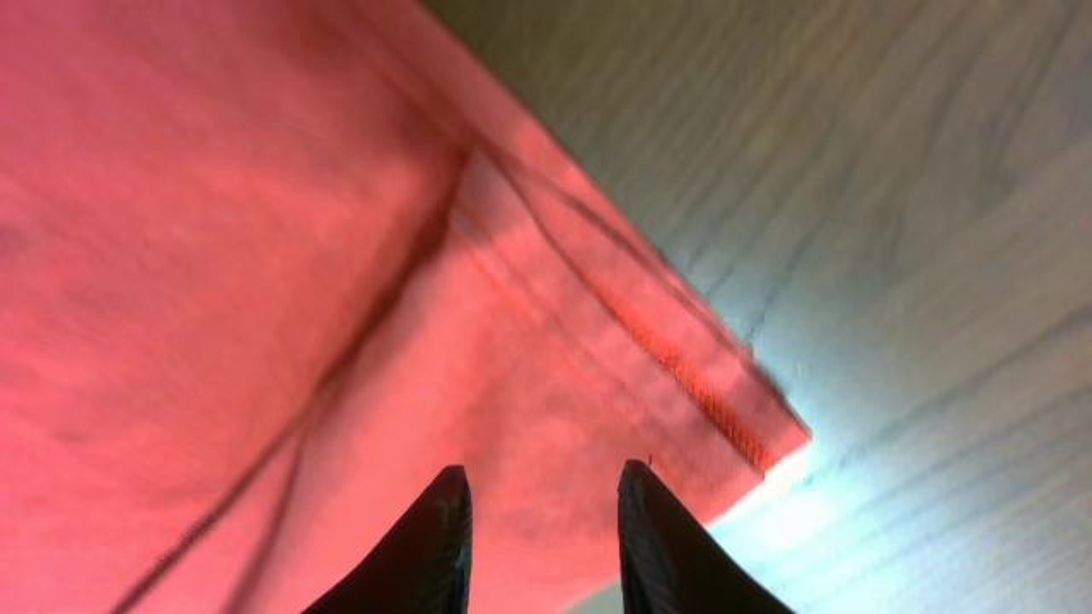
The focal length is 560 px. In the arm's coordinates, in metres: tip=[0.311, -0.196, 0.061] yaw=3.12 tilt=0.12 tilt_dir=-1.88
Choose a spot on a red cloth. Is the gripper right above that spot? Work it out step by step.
Red cloth: at (338, 299)
Where the gripper would land: (533, 345)
Offset right in the picture ≈ -0.056 m
Offset up in the picture ≈ 0.015 m
Picture right, in the arm's axes = (cos(yaw), sin(yaw)) = (cos(3.12), sin(3.12)) = (-1.000, 0.022)
Picture up, in the arm's axes = (-sin(yaw), cos(yaw)) = (-0.022, -1.000)
Move = offset right × picture right + offset up × picture up = -0.056 × (-1.000, 0.022) + 0.015 × (-0.022, -1.000) = (0.056, -0.016) m
Target = tip + move = (0.311, -0.196) + (0.056, -0.016) = (0.367, -0.212) m
Distance to move = √(0.056² + (-0.016)²) = 0.058 m
Lined up (within 0.02 m)? 0.058 ≥ 0.02, so no
